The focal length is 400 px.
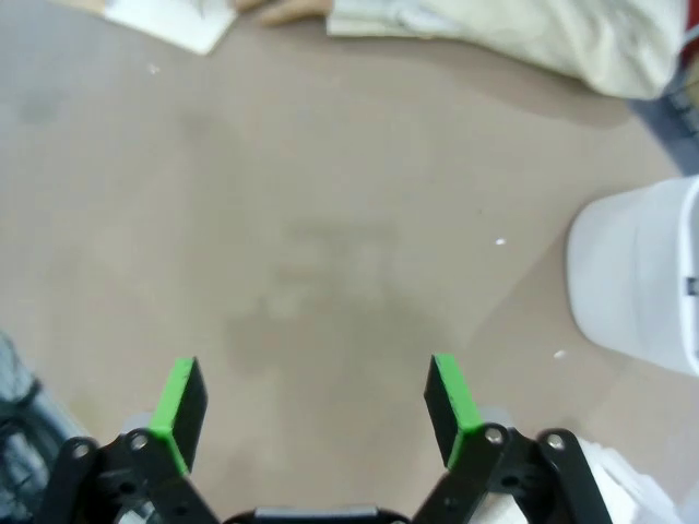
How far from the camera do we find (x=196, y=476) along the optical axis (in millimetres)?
297

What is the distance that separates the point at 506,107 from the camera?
29.0cm

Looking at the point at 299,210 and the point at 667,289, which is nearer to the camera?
the point at 667,289

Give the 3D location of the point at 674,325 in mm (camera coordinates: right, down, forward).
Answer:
(189, 32, 173)

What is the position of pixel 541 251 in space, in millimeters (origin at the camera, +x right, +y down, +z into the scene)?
(154, -16, 294)

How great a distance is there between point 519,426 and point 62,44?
0.571m

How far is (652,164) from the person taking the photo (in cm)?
29.3

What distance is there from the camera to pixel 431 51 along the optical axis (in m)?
0.287

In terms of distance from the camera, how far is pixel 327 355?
29.4cm

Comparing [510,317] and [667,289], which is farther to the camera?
[510,317]

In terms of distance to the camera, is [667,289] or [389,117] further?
[389,117]

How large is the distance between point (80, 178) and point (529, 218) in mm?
382

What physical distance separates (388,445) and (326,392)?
0.224 feet

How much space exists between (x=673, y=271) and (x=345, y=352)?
23.1 cm

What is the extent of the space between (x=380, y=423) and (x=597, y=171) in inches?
11.12

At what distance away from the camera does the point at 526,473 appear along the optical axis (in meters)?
0.092

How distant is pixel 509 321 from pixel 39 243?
0.418m

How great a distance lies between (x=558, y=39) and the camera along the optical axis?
0.795ft

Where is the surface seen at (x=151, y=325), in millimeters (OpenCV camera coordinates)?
(-160, 44, 292)

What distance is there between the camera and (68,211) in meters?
0.287

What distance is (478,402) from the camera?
29.7cm
